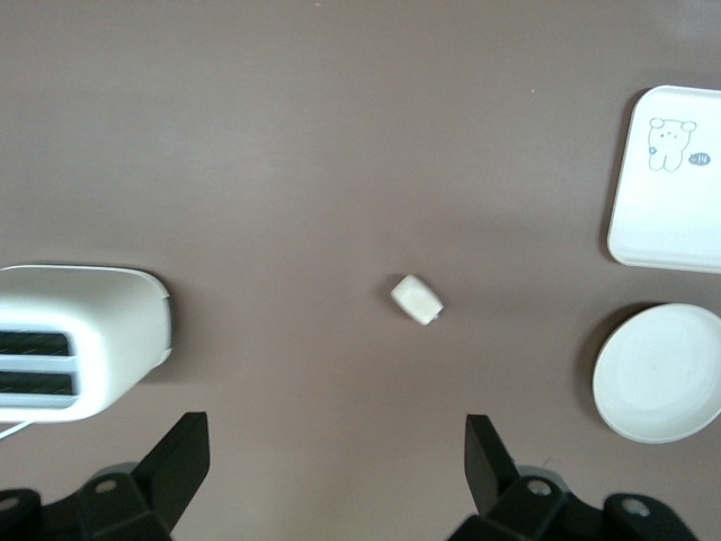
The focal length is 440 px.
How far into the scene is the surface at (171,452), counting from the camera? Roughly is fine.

Roughly 12 cm

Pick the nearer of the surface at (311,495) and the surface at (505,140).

The surface at (505,140)

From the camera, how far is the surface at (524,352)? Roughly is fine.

Roughly 60 cm

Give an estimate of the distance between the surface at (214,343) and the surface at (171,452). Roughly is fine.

Roughly 48 cm

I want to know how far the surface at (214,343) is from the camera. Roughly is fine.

Roughly 58 cm

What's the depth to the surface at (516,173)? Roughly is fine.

Roughly 55 cm

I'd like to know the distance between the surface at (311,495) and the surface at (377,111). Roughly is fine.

Roughly 54 cm

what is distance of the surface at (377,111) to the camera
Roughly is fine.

Roughly 53 cm

